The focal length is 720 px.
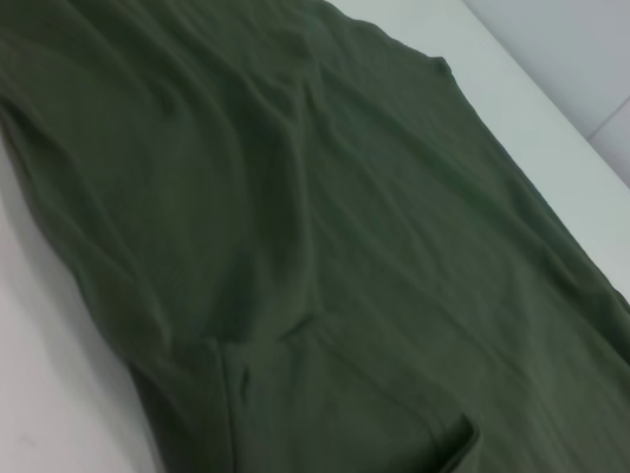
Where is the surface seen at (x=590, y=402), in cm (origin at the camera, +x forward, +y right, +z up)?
(39.4, 14.8, -9.0)

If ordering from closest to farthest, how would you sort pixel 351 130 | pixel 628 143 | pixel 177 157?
pixel 177 157
pixel 351 130
pixel 628 143

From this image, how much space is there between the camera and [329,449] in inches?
9.50

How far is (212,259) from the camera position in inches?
10.90

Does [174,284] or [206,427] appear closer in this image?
[206,427]

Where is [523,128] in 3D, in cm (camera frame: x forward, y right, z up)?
(78.3, 22.4, 11.7)

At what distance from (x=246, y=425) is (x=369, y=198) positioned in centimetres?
21.1

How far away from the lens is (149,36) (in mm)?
365

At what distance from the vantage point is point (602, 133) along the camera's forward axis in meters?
0.980

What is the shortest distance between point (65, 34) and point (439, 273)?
224 mm

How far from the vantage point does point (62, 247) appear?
23.7 cm

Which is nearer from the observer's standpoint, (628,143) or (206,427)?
(206,427)

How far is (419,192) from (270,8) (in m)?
0.186

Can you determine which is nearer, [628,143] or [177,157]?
[177,157]

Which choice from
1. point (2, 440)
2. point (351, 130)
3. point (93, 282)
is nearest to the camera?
point (2, 440)

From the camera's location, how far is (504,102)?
0.815m

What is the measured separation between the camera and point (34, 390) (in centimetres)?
19.8

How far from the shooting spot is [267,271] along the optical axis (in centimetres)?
29.1

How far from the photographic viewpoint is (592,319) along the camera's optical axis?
470mm

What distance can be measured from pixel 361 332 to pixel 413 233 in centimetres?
12.0

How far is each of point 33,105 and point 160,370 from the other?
0.122 m

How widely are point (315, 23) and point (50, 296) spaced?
39.9cm

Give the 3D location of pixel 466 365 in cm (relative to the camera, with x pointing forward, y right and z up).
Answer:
(34.2, 7.1, -6.1)
